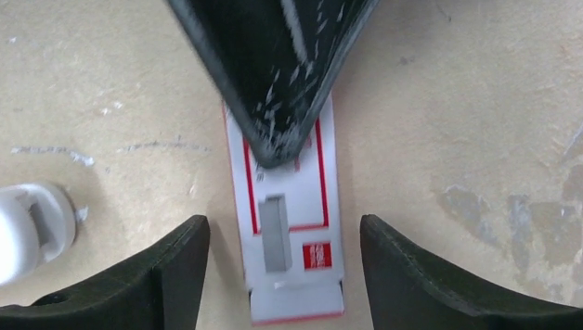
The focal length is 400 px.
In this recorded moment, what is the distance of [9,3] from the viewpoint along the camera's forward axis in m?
0.144

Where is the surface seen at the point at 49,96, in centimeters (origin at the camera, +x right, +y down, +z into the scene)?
(-9.0, -2.5, 14.9)

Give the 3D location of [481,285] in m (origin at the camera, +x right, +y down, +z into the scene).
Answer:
(0.039, 0.025, 0.082)

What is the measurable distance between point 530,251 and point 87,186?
178 millimetres

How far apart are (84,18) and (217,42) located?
0.078 metres

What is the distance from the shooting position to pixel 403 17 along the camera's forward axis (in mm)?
151

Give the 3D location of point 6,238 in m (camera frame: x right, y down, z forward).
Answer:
(-0.086, 0.022, 0.118)

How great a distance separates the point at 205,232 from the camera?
0.468 feet

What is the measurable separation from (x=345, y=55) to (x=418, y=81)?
0.055 m

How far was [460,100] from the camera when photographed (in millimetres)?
155

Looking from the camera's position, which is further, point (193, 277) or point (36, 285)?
point (36, 285)

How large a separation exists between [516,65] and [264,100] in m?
0.104

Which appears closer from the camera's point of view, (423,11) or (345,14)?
(345,14)

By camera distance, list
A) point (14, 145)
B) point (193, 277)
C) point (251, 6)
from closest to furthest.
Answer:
point (251, 6), point (193, 277), point (14, 145)

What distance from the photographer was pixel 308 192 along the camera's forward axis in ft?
0.468

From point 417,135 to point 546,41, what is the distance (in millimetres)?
60

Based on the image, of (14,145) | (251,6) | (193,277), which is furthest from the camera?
(14,145)

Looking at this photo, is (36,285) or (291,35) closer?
(291,35)

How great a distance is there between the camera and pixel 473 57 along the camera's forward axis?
153 millimetres

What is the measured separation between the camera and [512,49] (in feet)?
0.504

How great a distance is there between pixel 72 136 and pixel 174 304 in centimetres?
8.5

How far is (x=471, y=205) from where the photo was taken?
160 mm

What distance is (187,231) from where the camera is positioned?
0.122m
